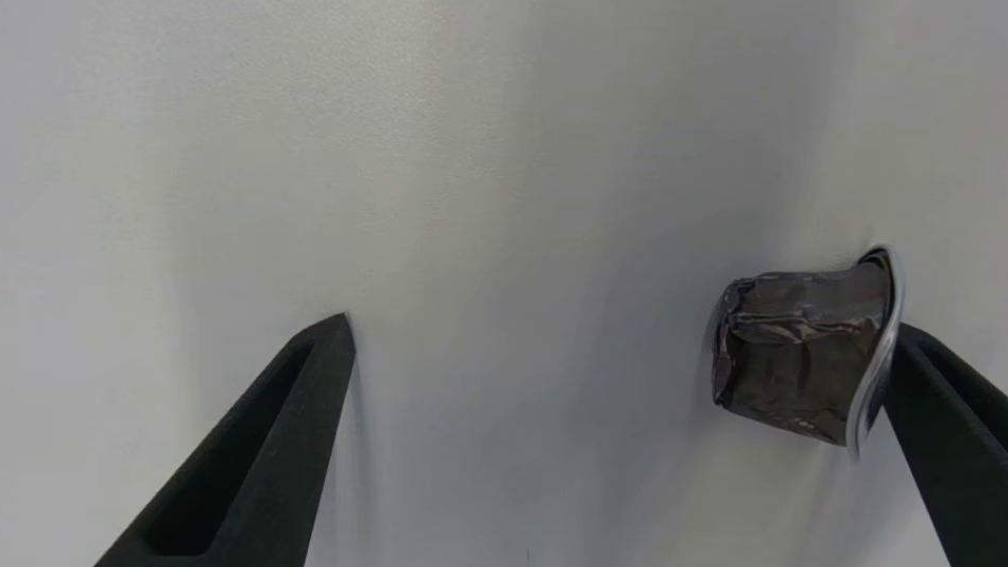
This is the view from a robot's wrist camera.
the coffee capsule at (803, 346) width across	30 mm
